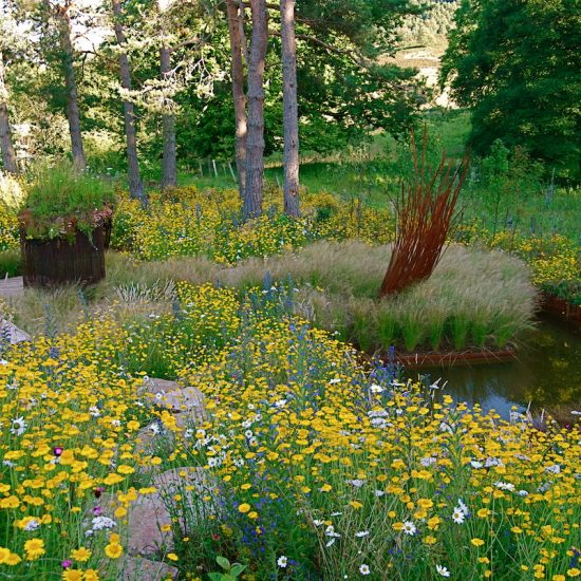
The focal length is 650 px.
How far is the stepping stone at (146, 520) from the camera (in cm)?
280.5
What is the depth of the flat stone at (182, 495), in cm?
290.4
